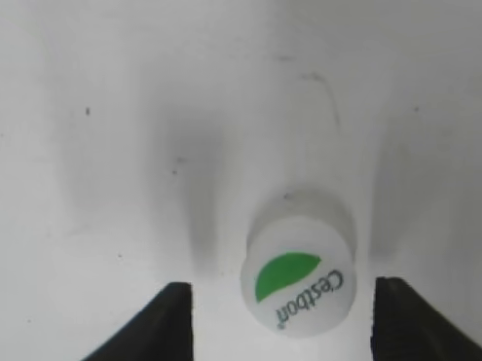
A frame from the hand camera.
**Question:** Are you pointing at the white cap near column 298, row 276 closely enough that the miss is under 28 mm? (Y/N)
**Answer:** Y.

